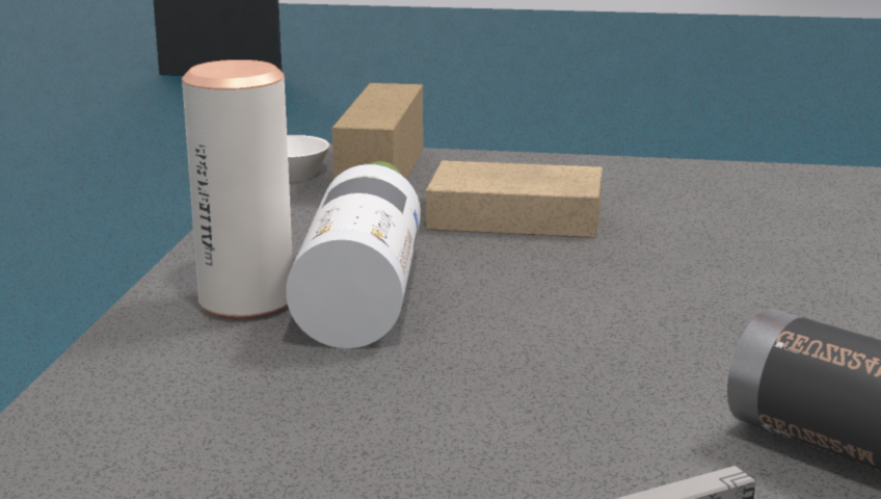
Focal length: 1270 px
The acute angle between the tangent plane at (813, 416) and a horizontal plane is 87°.
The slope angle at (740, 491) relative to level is 89°.
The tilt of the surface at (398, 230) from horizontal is 53°.
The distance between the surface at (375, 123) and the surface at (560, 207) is 152 millimetres.
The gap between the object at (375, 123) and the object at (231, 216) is 163 millimetres.
